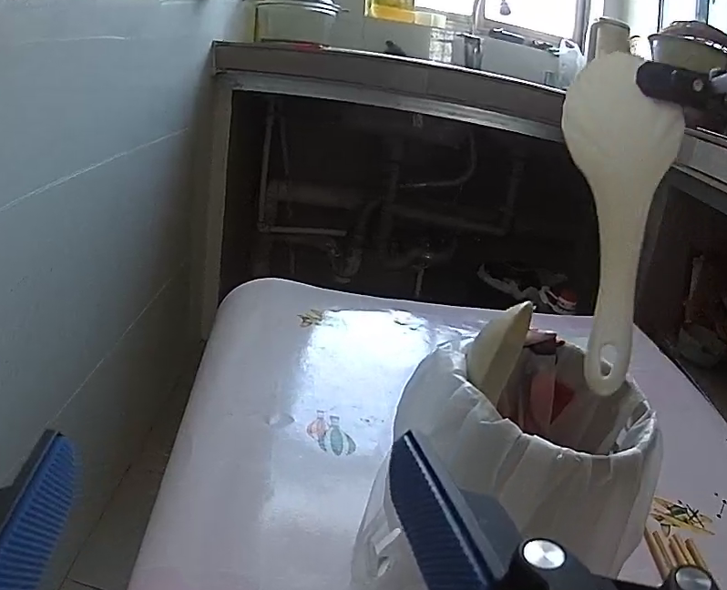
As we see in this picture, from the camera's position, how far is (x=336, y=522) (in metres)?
0.36

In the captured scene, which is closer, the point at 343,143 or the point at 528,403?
the point at 528,403

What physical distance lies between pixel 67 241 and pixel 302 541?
0.48 meters

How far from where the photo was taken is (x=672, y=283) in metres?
1.11

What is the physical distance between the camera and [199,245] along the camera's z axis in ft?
4.25

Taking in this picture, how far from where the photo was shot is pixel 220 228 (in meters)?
1.35

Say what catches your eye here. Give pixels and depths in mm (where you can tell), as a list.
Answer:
- cream spatula [498,350]: 235 mm
- sink counter [407,69]: 1176 mm
- bag-lined metal utensil holder [526,473]: 197 mm
- white rice paddle [612,200]

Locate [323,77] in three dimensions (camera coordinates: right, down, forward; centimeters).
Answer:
(-7.1, -48.2, 118.6)

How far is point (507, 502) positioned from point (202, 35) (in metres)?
1.12

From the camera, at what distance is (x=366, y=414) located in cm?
48.0

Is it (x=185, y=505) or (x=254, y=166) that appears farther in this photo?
(x=254, y=166)

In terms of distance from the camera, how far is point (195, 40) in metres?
1.01

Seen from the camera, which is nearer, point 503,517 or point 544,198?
point 503,517

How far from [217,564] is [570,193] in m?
1.57

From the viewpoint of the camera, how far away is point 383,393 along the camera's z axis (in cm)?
51.6

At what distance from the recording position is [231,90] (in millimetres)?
1215

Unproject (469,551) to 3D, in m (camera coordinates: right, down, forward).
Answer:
(0.019, 0.040, 0.083)

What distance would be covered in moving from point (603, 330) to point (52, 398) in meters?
0.63
